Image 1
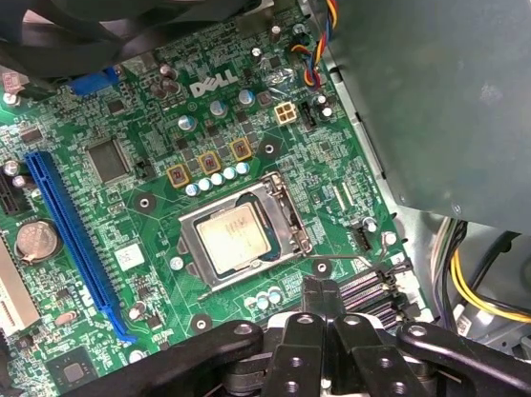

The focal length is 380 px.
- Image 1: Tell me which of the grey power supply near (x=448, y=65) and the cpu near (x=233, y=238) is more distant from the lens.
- Of the two, the grey power supply near (x=448, y=65) and the cpu near (x=233, y=238), the farther is the cpu.
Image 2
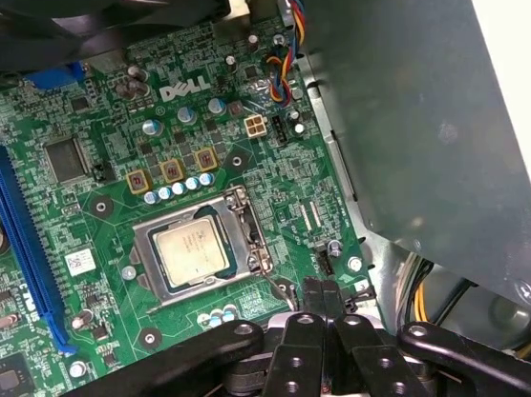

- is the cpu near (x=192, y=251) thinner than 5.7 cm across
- yes
